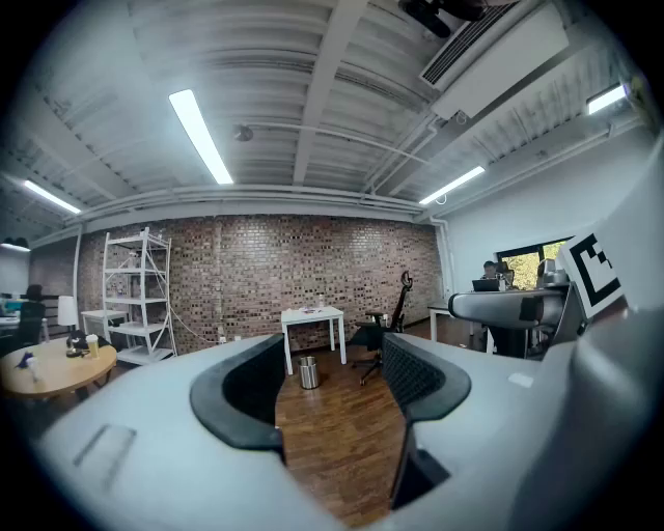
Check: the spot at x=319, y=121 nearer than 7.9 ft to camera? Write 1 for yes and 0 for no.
1
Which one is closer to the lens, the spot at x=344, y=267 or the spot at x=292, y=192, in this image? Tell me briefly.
Closer: the spot at x=292, y=192
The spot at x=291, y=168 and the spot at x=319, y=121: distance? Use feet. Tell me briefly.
4 ft or so.
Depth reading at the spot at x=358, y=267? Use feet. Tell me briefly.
9 ft, roughly.
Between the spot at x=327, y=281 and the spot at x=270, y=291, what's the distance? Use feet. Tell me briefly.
Estimated: 3 ft.
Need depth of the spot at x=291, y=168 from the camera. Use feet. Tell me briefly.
Depth: 7 ft.
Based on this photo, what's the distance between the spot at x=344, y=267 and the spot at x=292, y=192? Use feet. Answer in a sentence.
I get 5 ft.
